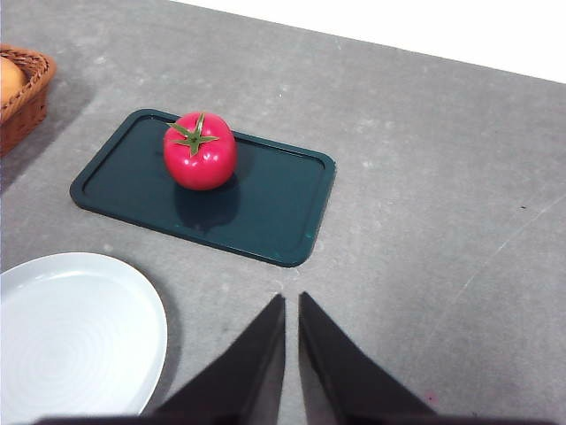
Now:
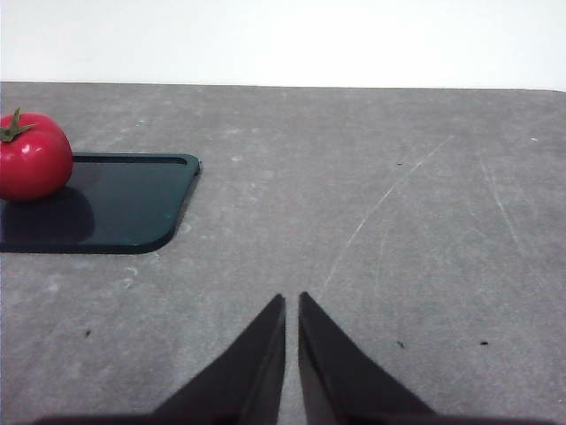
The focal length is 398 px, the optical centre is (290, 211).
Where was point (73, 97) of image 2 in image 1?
[221, 38]
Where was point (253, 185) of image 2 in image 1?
[379, 205]
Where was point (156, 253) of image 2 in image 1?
[296, 269]
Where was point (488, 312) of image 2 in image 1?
[552, 405]
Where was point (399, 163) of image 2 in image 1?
[523, 206]
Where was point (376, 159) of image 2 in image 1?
[501, 195]
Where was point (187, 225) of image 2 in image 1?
[320, 243]
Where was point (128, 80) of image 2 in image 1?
[270, 17]
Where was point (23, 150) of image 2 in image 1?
[204, 158]
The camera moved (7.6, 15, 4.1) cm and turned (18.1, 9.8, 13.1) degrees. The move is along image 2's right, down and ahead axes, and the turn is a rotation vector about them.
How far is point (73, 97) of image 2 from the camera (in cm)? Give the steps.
Match in image 1: (221, 38)
Lens distortion: small
Corrected for the turn = (221, 38) rotated by (-18.1, -9.8, -13.1) degrees = (133, 194)
Parallax in y = 194 - 97 = 97 px
Pixels from centre = 194 - 211 = -17 px
Depth = (focal length · move down - pixels from centre · move ahead) / parallax = (398 · 15 - (-17) · 4.1) / 97 = (5970 - (-69.7)) / 97 = 6039.7 / 97 = 62.3 cm
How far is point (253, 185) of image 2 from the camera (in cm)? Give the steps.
Match in image 1: (379, 205)
Lens distortion: small
Corrected for the turn = (379, 205) rotated by (-18.1, -9.8, -13.1) degrees = (323, 319)
Parallax in y = 319 - 185 = 134 px
Pixels from centre = 319 - 211 = 108 px
Depth = (focal length · move down - pixels from centre · move ahead) / parallax = (398 · 15 - 108 · 4.1) / 134 = (5970 - 442.8) / 134 = 5527.2 / 134 = 41.2 cm
